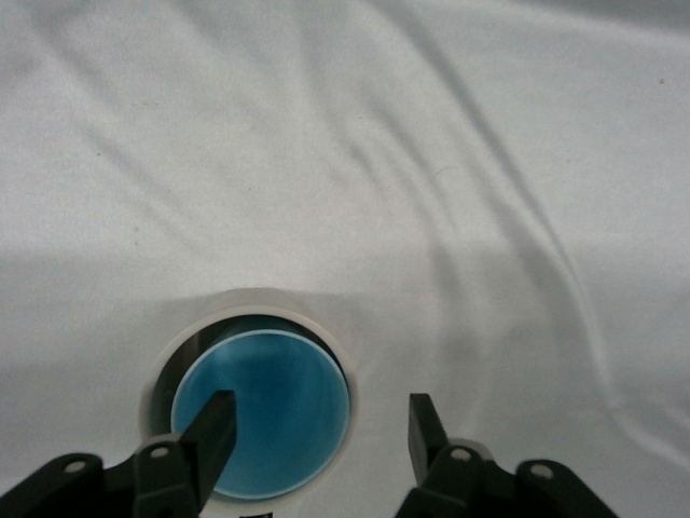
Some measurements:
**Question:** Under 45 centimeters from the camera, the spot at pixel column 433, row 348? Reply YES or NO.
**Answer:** YES

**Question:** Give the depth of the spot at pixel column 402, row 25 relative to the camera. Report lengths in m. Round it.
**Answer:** about 0.27 meters

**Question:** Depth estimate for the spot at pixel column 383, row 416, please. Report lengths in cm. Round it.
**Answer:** about 29 centimeters

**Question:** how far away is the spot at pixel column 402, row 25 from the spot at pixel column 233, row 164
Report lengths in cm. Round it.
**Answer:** about 14 centimeters

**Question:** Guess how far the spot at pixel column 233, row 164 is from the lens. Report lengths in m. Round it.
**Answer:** about 0.25 meters

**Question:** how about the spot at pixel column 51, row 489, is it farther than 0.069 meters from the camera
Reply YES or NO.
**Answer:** YES

